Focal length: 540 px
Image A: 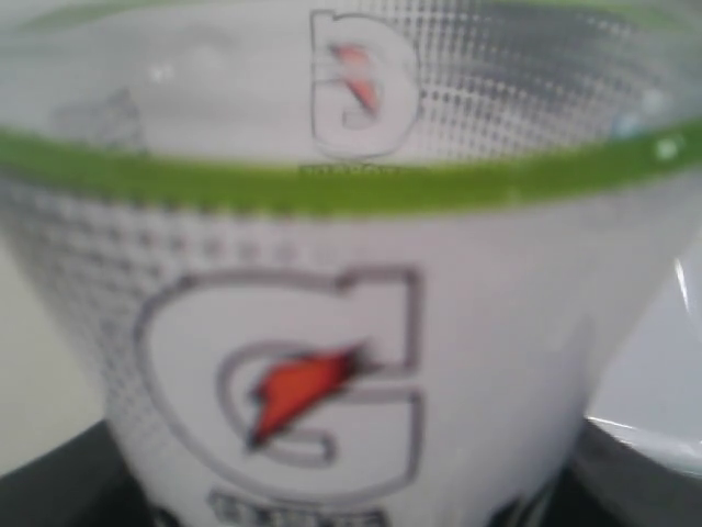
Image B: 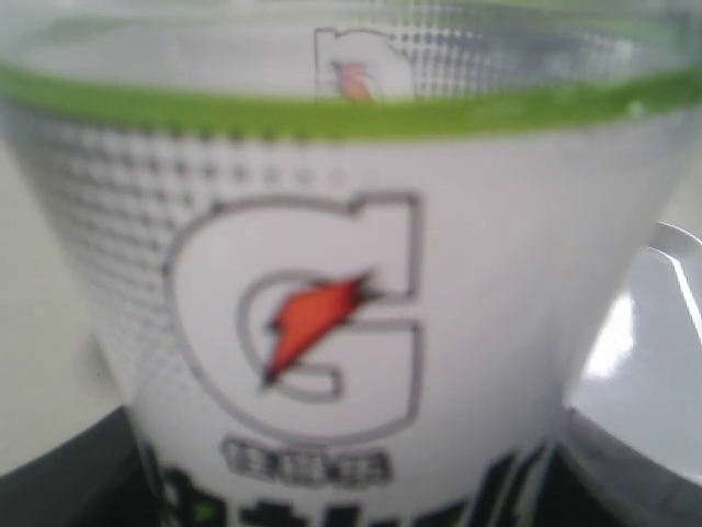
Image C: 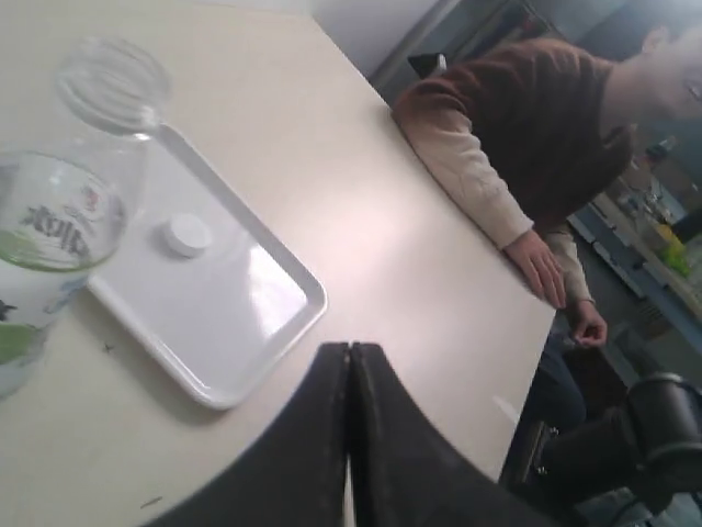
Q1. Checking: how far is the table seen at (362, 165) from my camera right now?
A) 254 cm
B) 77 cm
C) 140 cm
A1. B

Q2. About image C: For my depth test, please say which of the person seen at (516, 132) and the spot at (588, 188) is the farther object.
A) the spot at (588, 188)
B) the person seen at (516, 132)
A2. A

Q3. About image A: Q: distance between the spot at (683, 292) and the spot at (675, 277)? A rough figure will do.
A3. 1 cm

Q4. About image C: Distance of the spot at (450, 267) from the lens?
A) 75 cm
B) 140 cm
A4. A

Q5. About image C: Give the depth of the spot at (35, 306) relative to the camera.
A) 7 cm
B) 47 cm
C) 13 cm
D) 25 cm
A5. D

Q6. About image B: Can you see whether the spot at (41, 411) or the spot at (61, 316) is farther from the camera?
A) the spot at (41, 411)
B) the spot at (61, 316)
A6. B

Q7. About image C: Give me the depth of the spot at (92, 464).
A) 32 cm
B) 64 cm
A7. A

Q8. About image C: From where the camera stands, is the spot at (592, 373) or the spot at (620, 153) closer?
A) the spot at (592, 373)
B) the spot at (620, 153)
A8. B

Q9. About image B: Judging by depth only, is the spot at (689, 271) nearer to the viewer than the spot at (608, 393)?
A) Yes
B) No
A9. B

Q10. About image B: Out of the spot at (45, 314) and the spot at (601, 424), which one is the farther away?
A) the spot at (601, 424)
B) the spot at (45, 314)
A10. B

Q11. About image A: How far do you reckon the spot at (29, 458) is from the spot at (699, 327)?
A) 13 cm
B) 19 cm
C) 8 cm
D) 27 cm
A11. D

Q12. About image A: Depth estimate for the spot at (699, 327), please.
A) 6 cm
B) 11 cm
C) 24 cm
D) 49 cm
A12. C

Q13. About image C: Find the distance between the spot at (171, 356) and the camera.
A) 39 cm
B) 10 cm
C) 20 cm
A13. A

